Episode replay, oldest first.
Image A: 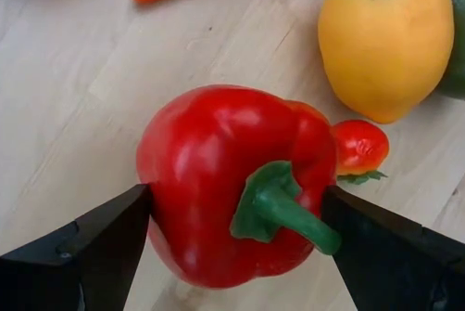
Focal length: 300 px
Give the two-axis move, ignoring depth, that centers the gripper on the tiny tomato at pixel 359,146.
3 in to the right and 0 in up to line up with the tiny tomato at pixel 359,146.

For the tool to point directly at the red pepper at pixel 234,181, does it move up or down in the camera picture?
In the picture, up.

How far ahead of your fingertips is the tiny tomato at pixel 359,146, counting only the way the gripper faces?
That'd be 2 in.

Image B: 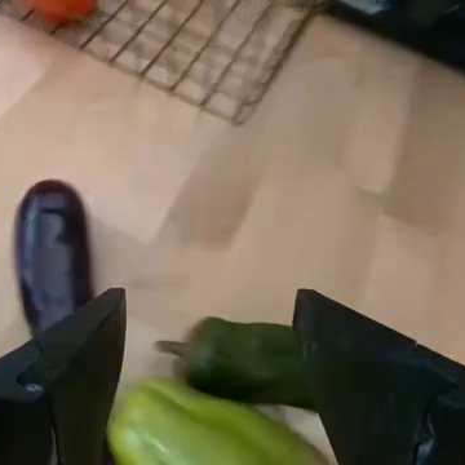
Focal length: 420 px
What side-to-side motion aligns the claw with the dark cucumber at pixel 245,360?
Approximately 1 in to the right.

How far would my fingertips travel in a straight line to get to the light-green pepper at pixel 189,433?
That's about 4 in.

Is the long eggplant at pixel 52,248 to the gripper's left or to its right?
left

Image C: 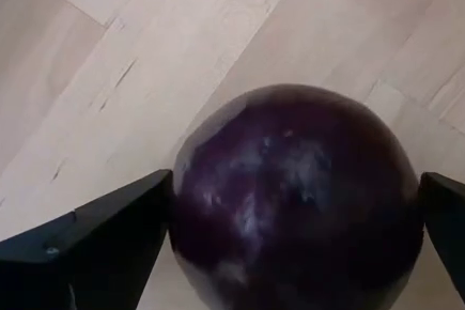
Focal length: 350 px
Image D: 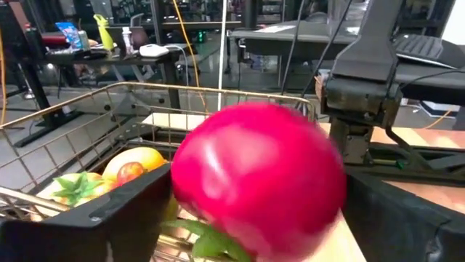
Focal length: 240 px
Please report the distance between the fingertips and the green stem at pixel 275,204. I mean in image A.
1 in from the fingertips.

